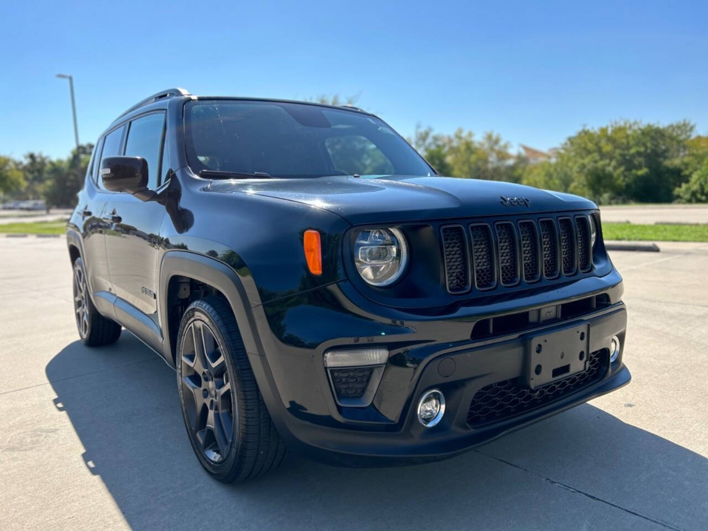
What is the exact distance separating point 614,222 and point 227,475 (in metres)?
14.8

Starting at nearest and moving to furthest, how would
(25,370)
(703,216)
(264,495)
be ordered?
(264,495), (25,370), (703,216)

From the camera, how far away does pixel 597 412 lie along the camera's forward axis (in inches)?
131

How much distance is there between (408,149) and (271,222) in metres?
2.04

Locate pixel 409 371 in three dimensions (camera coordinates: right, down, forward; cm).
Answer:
(19, 37, 209)

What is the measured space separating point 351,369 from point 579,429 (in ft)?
5.28

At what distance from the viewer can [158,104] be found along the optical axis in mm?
3674

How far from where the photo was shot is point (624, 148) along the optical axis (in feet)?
133

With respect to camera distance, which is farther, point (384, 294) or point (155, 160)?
point (155, 160)

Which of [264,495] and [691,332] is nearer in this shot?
[264,495]

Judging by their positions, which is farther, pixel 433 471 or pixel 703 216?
pixel 703 216

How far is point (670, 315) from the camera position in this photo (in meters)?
5.40

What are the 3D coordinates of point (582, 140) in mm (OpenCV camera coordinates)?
(16200, -8835, 42781)

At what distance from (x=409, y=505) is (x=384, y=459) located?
43 centimetres

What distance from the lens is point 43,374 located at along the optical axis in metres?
4.43

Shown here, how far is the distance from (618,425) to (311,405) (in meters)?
1.85

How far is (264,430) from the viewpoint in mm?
2398

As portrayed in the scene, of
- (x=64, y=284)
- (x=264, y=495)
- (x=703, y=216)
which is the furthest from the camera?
(x=703, y=216)

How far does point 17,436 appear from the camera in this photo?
3283mm

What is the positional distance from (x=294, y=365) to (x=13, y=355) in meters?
3.87

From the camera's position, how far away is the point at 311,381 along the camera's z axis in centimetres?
214

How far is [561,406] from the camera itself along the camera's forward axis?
249cm

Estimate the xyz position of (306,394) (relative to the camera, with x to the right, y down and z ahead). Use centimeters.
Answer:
(-17, 46, 217)
